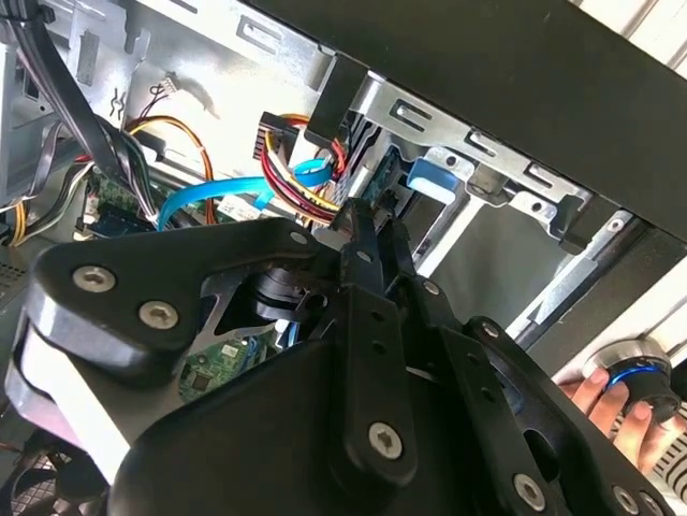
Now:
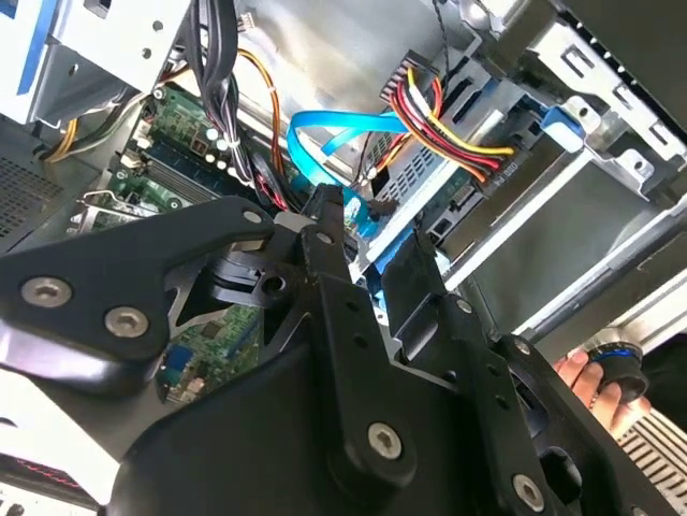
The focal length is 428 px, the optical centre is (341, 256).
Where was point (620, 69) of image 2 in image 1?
[461, 118]
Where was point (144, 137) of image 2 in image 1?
[93, 211]
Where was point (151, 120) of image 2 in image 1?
[96, 195]
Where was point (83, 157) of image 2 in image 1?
[48, 235]
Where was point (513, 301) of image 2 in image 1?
hidden
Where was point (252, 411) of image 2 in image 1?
on the gripper
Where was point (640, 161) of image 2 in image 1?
[537, 203]
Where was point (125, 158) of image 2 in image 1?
[76, 235]
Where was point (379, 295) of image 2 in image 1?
hidden
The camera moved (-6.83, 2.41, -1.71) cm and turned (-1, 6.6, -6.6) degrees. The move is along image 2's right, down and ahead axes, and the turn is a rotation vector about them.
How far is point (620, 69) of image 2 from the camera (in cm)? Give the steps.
Same point in image 1: (461, 118)
Lens distortion: small
Corrected for the turn = (461, 118) rotated by (1, -6.6, 6.6) degrees = (425, 125)
Disparity in x = 425 − 620 = -195 px
Pixels from centre = 425 − 341 = 84 px
Depth = (focal length × move right − pixels from centre × move ahead) / disparity = (428 × (-6.83) − 84 × (-1.71)) / (-195) = (-2923.24 − (-143.64)) / (-195) = -2779.6 / (-195) = 14.3 cm
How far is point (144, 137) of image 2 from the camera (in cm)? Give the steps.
Same point in image 1: (93, 211)
Lens distortion: small
Corrected for the turn = (93, 211) rotated by (1, -6.6, 6.6) degrees = (29, 166)
Disparity in x = 29 − 144 = -115 px
Pixels from centre = 29 − 341 = -312 px
Depth = (focal length × move right − pixels from centre × move ahead) / disparity = (428 × (-6.83) − (-312) × (-1.71)) / (-115) = (-2923.24 − 533.52) / (-115) = -3456.76 / (-115) = 30.1 cm
